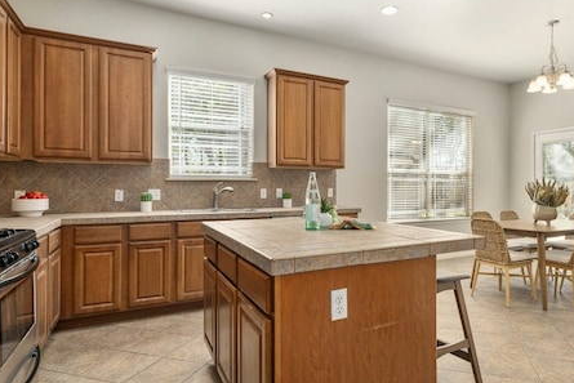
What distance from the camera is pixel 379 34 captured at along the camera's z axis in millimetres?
4731

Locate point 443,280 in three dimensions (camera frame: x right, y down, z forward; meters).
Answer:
(0.88, 0.50, 2.14)

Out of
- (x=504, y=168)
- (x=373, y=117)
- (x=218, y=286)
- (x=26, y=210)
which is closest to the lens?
(x=218, y=286)

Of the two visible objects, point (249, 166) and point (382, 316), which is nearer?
point (382, 316)

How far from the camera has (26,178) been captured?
3904mm

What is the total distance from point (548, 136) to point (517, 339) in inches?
176

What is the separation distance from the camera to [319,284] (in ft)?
5.02

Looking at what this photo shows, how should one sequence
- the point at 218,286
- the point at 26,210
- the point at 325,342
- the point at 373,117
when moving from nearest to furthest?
the point at 325,342, the point at 218,286, the point at 26,210, the point at 373,117

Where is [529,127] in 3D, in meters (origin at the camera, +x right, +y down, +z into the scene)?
(4.18, -1.11, 6.32)

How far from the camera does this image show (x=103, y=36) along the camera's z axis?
4.14 metres

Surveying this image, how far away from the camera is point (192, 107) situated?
14.8ft

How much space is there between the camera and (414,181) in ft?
19.3

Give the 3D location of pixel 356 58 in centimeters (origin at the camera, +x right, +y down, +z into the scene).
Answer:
(98, -185, 538)

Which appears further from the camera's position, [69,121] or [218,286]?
[69,121]

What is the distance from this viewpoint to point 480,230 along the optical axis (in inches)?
150

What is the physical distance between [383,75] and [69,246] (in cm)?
436

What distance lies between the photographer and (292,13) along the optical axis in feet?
14.0

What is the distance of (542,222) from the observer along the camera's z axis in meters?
4.38

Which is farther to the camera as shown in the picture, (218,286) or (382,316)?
(218,286)

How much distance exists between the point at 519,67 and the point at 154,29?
5.21m

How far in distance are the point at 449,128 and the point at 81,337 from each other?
5.54m

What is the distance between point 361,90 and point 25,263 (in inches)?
171

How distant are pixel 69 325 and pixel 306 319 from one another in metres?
2.85
